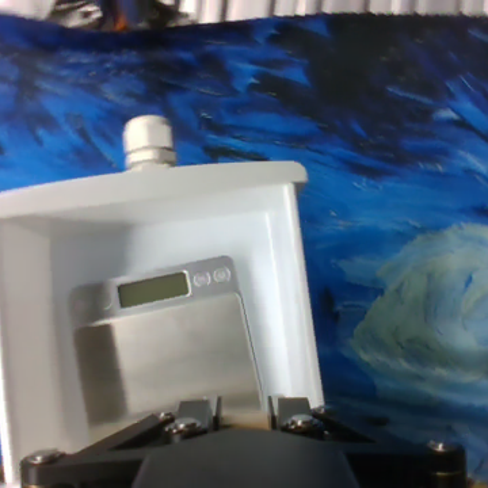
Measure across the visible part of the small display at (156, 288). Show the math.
Real span ≈ 4.2 cm
Edges: (118, 297), (187, 282)
Span in the image = √((187 − 118)² + (297 − 282)²) = 71 px
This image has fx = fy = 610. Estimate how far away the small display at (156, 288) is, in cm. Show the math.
Distance = focal length × real span / span in the image = 610 × 4.2 / 71 = 36.1 cm
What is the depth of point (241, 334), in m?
0.36
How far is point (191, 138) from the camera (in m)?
0.50
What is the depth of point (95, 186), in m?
0.30
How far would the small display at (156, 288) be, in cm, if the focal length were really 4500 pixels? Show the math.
Distance = focal length × real span / span in the image = 4500 × 4.2 / 71 = 266.2 cm
